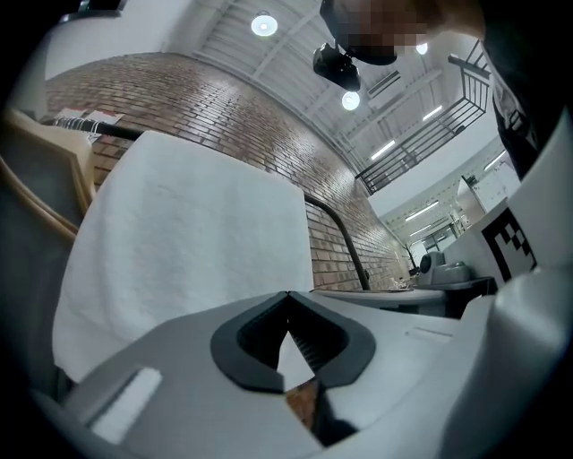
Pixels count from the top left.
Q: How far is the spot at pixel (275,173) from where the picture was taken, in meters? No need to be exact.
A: 0.77 meters
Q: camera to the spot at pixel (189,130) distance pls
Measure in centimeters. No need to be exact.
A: 48 centimeters
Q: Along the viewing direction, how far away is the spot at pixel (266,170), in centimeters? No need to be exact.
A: 72 centimeters
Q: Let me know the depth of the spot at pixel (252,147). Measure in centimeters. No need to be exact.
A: 75 centimeters
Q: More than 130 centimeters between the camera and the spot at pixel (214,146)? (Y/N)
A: N
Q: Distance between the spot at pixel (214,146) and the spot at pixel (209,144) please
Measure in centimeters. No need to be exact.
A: 3 centimeters
